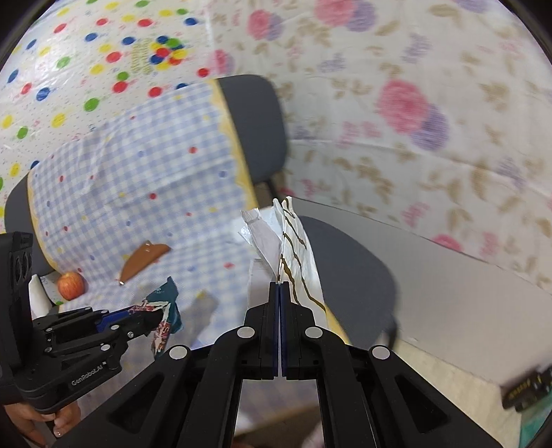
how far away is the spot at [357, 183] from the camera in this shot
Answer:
The camera is 0.485m from the spot at [357, 183].
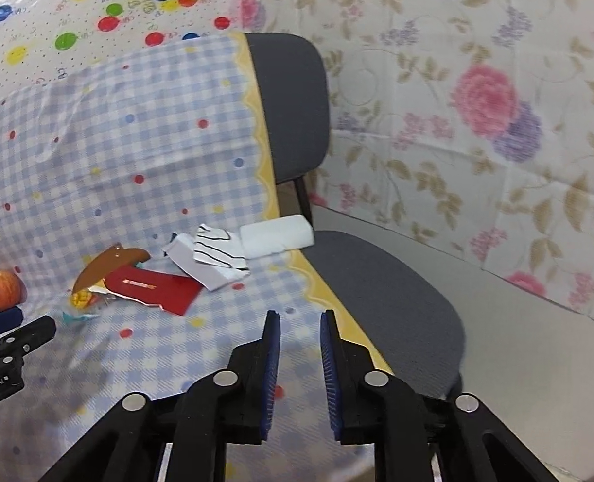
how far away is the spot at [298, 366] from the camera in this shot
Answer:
The camera is 0.244m from the spot at [298, 366].
